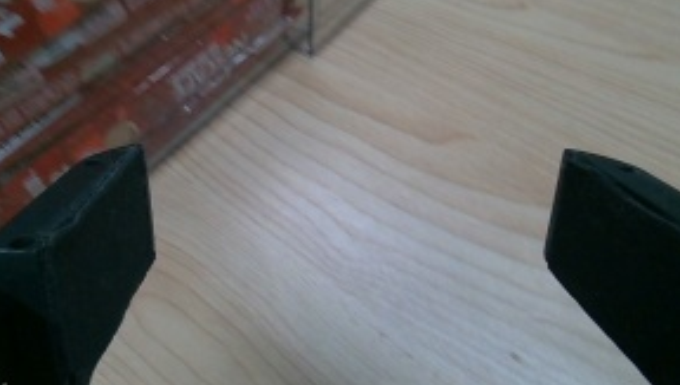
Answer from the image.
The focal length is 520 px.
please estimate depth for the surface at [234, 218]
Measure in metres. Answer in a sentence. Relative to the camera, the surface at [234, 218] sits at a depth of 0.185 m.
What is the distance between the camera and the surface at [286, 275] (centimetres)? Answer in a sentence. From where the picture was taken, the surface at [286, 275] is about 17.4 cm away.
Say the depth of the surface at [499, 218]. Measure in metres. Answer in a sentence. The distance from the camera to the surface at [499, 218] is 0.191 m.
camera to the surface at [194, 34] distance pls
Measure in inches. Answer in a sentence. The camera is separated from the surface at [194, 34] by 6.7 in.
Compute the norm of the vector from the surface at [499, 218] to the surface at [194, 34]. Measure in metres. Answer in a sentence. Measured in 3D, the distance from the surface at [499, 218] to the surface at [194, 34] is 0.126 m.
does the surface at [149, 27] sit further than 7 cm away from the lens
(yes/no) Yes.
